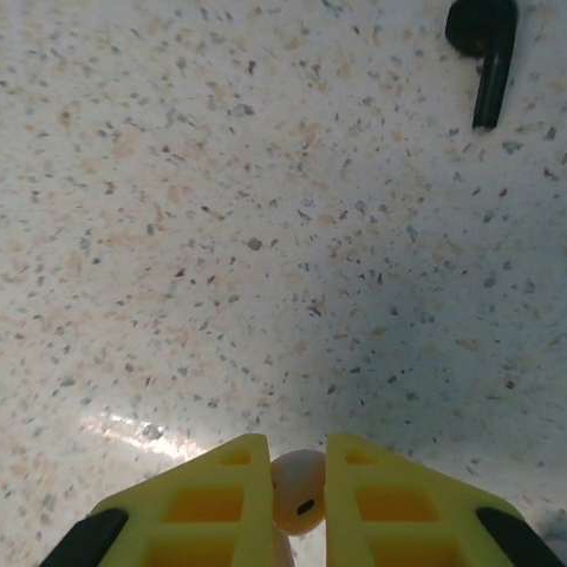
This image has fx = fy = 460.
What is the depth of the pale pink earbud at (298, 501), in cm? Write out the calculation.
Physical size ≈ 1.6 cm
Edge pixels: (298, 450), (298, 535)
Apparent size = 535 - 450 = 85 px
Distance = focal length · physical size / apparent size = 460 · 1.6 / 85 = 8.7 cm
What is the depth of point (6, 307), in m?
0.139
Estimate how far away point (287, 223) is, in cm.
12.6
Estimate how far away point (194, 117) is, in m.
0.128
